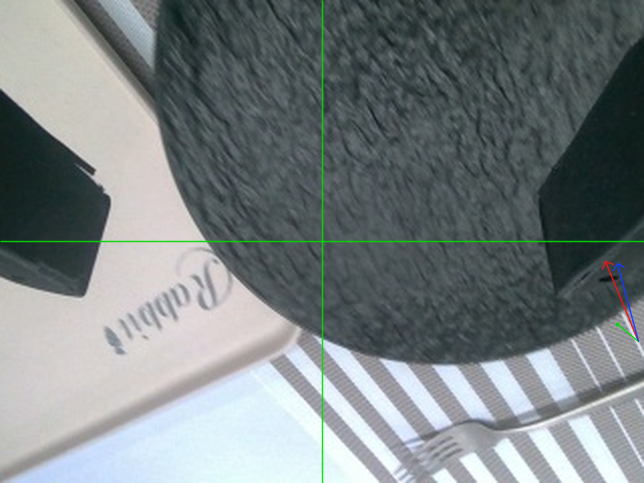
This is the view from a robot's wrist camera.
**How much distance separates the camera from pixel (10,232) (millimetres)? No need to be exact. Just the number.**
73

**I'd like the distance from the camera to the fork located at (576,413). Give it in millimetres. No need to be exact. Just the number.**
219

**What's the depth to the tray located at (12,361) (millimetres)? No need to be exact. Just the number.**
285

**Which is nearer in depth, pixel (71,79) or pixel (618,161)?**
pixel (618,161)

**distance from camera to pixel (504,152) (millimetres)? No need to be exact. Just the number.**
160

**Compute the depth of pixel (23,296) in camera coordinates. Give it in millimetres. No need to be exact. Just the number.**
257

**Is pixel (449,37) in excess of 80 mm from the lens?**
yes

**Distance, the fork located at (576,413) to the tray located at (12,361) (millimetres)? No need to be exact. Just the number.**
333

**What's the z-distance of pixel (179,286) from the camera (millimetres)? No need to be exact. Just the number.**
233

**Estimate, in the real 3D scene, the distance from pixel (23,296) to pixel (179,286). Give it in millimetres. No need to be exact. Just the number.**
98

